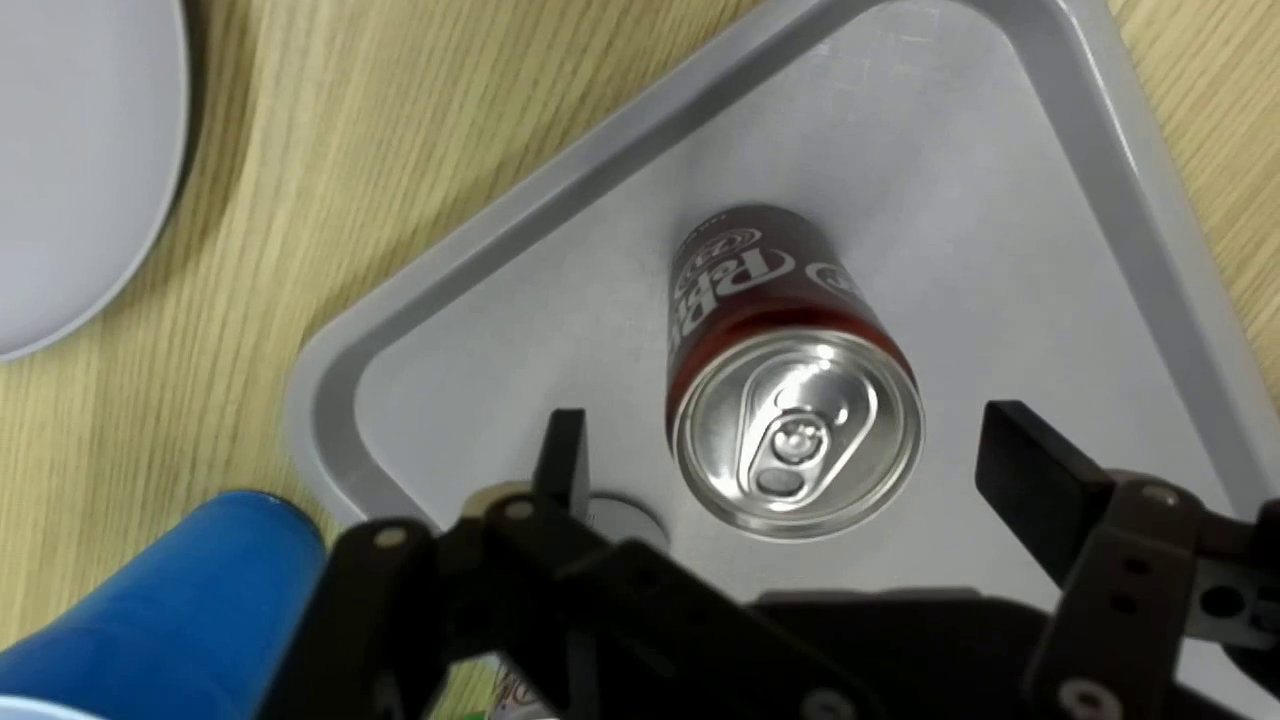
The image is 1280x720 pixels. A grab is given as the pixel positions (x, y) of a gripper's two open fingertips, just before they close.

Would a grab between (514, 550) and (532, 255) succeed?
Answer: No

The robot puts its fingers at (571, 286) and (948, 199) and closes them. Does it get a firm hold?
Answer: No

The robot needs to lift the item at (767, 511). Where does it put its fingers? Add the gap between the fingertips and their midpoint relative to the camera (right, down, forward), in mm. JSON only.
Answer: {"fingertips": [[636, 415], [935, 336]], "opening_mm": 77, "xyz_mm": [34, 4, 184]}

